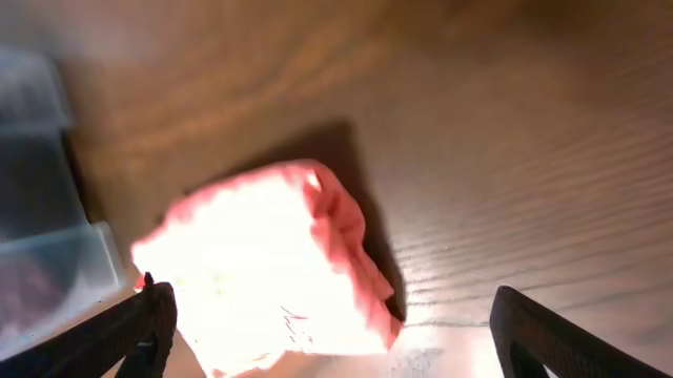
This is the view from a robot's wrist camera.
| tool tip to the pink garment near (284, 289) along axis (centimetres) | 7.9 |
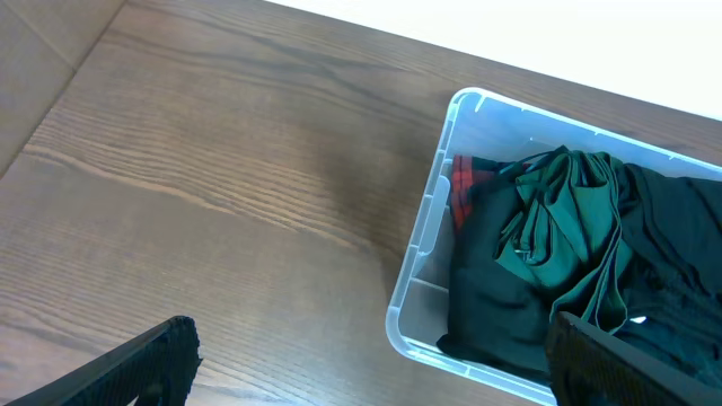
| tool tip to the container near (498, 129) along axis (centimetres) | 34.7 |
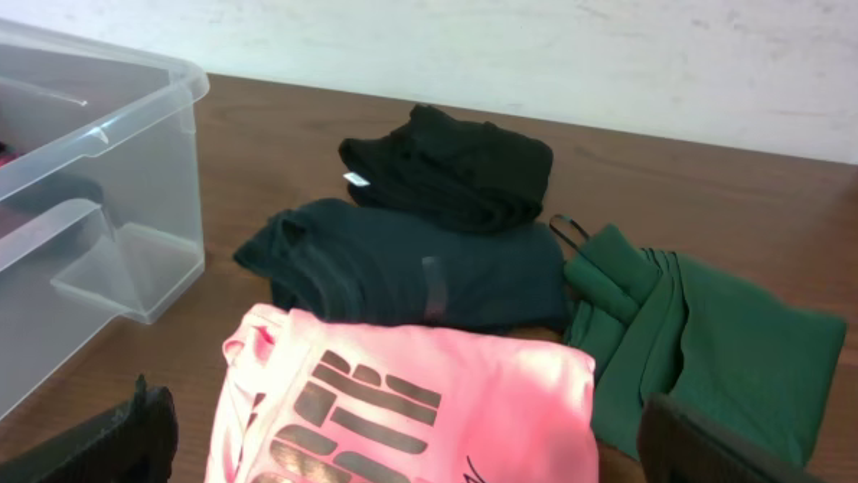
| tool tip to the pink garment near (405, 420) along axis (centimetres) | 8.9 |
